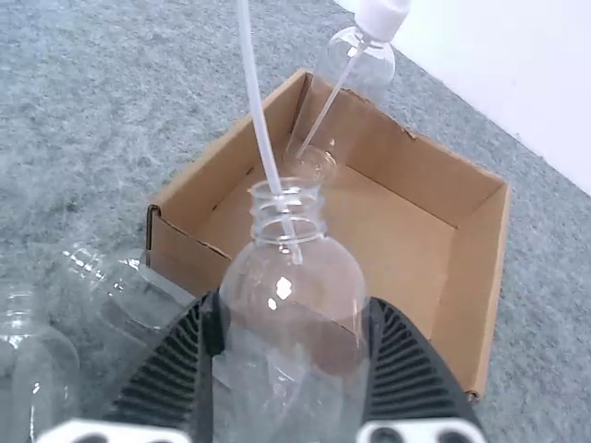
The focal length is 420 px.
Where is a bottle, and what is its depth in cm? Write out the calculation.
Pixel: (294, 299)
Edge pixels: (222, 311), (363, 309)
Span in the image = √((363 − 222)² + (311 − 309)²) = 141 px
Real span ≈ 4.2 cm
Distance = focal length × real span ÷ span in the image = 420 × 4.2 ÷ 141 = 12.5 cm
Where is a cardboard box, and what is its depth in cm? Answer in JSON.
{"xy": [419, 214], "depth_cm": 33.2}
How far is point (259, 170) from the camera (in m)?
0.308
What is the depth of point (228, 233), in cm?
26.9
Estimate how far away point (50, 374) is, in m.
0.180
